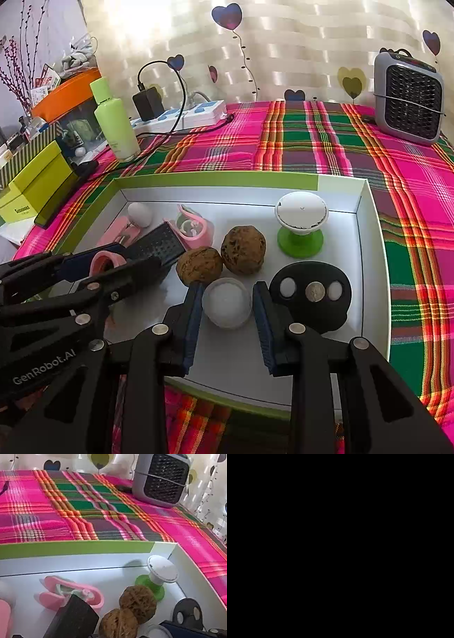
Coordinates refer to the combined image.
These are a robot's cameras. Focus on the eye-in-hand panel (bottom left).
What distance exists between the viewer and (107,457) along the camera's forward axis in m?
0.52

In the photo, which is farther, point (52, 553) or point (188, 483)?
point (188, 483)

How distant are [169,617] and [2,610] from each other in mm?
148

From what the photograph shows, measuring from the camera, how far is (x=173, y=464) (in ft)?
1.24

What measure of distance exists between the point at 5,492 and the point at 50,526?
4.98 inches

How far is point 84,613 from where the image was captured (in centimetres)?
12.5

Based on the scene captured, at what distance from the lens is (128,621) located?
0.14m

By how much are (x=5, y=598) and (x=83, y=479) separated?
0.36 meters

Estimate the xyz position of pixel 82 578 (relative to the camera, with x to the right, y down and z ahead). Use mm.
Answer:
(-28, 29, 183)

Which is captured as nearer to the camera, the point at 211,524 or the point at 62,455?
the point at 62,455

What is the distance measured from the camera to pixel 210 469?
25.66 inches

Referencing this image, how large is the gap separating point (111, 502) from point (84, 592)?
0.24m

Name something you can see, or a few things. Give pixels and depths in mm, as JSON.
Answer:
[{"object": "plaid cloth", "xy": [22, 520], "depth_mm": 233}]

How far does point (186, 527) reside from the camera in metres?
0.39

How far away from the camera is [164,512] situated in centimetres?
41.6

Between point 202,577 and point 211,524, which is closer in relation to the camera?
point 202,577

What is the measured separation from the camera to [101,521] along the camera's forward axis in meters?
0.28

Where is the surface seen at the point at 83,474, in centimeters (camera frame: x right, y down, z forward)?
(-6.2, -17.5, 47.0)
